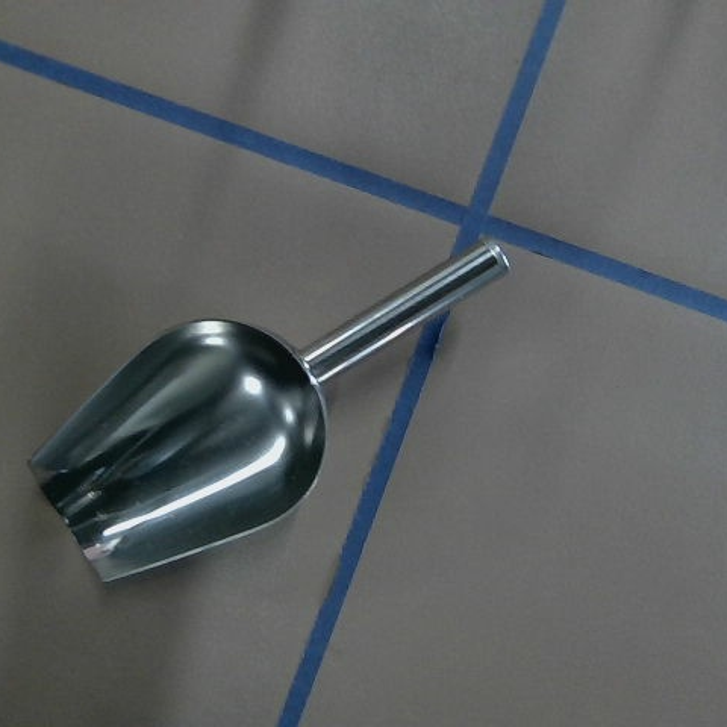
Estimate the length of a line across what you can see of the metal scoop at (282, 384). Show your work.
Real span ≈ 23.5 cm
Edges: (70, 526), (495, 243)
Apparent span = √((495 - 70)² + (526 - 243)²) = 511 px
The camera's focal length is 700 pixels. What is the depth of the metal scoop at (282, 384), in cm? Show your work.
Depth = focal length · real span / apparent span = 700 · 23.5 / 511 = 32.2 cm
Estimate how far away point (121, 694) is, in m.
0.344
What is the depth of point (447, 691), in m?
0.344
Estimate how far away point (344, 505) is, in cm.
33.9
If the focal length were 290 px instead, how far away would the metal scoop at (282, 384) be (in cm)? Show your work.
Depth = focal length · real span / apparent span = 290 · 23.5 / 511 = 13.3 cm
